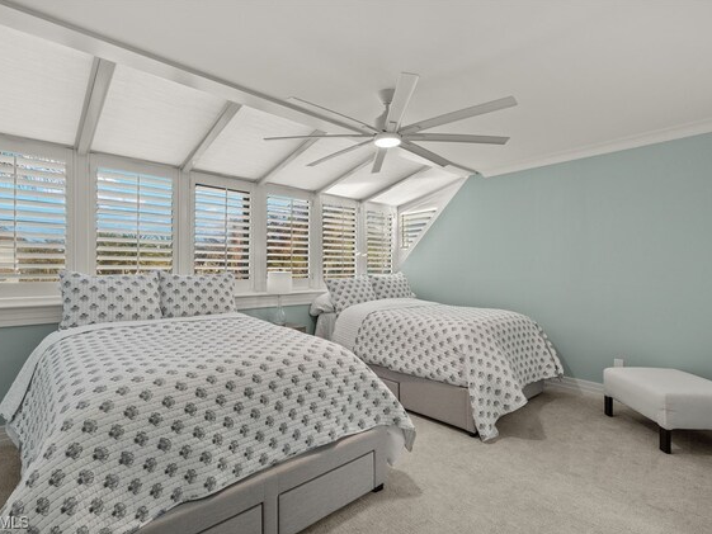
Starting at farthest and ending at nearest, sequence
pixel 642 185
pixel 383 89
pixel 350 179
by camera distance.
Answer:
pixel 350 179, pixel 642 185, pixel 383 89

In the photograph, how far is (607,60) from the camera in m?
2.12

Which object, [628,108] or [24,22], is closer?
[24,22]

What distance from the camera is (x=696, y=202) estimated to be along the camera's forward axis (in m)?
3.03

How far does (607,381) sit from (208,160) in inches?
158

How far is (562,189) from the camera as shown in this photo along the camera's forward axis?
148 inches

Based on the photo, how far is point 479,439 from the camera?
255 cm

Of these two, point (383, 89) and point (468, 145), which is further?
point (468, 145)

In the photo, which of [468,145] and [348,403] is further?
[468,145]

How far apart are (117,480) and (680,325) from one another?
4.02 m

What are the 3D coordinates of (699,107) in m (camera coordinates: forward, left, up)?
(2.71, -2.54, 1.18)

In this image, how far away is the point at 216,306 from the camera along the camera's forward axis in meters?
3.04

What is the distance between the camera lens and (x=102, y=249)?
9.70 feet

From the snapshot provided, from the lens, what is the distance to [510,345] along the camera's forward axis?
3010 mm

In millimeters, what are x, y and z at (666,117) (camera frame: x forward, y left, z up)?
(2887, -2446, 1181)

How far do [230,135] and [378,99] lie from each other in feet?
4.57

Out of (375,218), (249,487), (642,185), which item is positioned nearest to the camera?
(249,487)

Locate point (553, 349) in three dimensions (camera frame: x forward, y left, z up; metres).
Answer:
(3.61, -1.96, -0.82)

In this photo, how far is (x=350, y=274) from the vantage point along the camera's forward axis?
5.02 m

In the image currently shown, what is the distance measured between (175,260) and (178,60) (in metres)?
1.90

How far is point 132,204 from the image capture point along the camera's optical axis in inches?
123

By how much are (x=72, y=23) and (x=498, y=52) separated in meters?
2.19

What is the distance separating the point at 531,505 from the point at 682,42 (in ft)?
8.41
